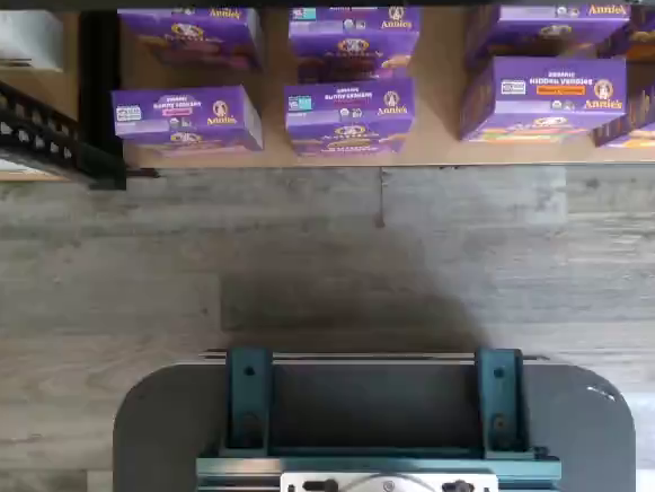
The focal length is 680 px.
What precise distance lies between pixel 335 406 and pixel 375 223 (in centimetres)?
38.1

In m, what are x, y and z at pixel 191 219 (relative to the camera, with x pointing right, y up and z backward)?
(-0.201, 0.039, -1.001)

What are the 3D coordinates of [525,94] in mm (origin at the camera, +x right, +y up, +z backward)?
(207, 158, -716)

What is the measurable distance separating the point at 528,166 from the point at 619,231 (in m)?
0.160

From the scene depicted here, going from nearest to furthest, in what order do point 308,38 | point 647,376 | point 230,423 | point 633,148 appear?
point 230,423
point 308,38
point 633,148
point 647,376

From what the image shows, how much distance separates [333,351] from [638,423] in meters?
0.449

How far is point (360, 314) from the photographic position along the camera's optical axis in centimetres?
99.1

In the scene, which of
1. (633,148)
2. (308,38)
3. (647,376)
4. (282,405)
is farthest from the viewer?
(647,376)

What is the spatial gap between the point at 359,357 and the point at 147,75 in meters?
0.501

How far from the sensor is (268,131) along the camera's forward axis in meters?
0.928

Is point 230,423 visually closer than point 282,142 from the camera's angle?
Yes

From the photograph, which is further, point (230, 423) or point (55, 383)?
point (55, 383)

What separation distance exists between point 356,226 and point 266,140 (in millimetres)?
182

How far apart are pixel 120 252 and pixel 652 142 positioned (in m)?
0.738

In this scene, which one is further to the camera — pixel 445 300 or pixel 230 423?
pixel 445 300

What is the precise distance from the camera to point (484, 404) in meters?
0.624

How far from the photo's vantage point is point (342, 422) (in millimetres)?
666

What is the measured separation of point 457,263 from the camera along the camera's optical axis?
98.7 centimetres

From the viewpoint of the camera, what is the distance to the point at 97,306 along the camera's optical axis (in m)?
1.002

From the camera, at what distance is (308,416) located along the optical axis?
667mm

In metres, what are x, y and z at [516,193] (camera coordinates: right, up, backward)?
(0.273, 0.075, -0.986)

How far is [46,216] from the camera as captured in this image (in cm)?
100.7

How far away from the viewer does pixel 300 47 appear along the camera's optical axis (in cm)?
76.0
